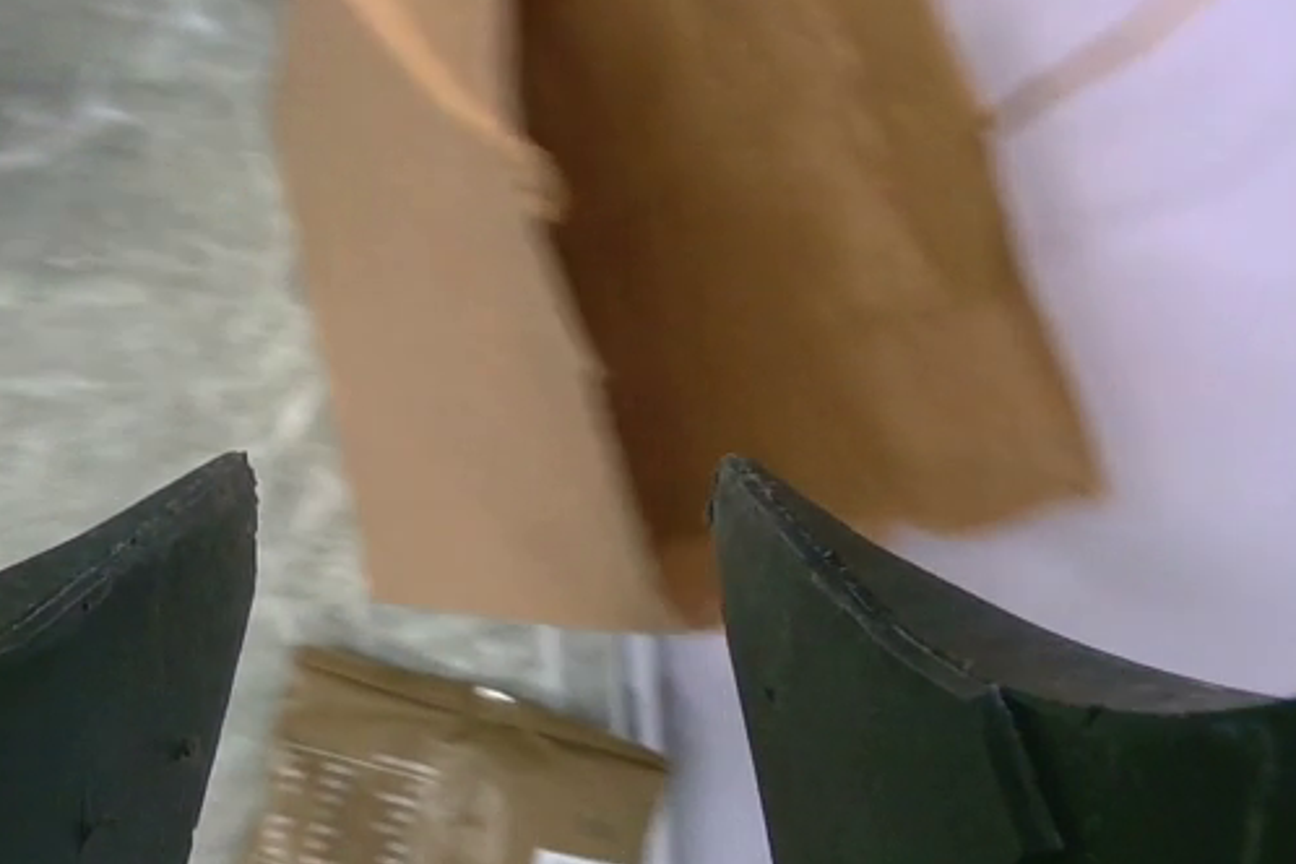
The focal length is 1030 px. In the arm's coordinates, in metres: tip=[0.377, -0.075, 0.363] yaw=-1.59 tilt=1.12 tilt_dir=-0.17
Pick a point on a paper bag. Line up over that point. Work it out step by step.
Paper bag: at (454, 828)
Going straight down, the gripper lands at: (291, 547)
Offset right in the image ≈ 0.076 m
Offset up in the image ≈ -0.124 m
Image right, in the arm's axes = (cos(yaw), sin(yaw)) = (cos(-1.59), sin(-1.59)) = (-0.019, -1.000)
Image up, in the arm's axes = (-sin(yaw), cos(yaw)) = (1.000, -0.019)
Move = offset right × image right + offset up × image up = 0.076 × (-0.019, -1.000) + (-0.124) × (1.000, -0.019) = (-0.125, -0.074) m
Target = tip + move = (0.377, -0.075) + (-0.125, -0.074) = (0.252, -0.149) m
Length of the move = √((-0.125)² + (-0.074)²) = 0.145 m
Already lined up (within 0.02 m)? 0.145 ≥ 0.02, so no
